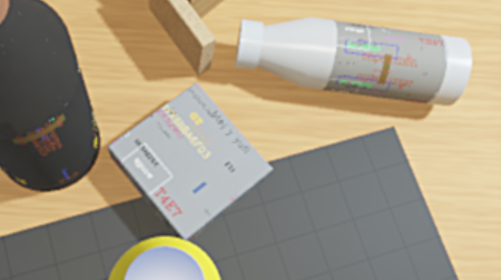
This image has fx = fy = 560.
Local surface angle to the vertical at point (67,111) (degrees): 0°
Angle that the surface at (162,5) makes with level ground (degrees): 89°
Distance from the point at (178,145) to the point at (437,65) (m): 0.167 meters
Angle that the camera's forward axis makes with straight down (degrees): 21°
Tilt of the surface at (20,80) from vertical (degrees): 30°
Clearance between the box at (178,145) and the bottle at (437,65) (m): 0.029 meters
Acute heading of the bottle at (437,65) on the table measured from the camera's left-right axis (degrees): 5°
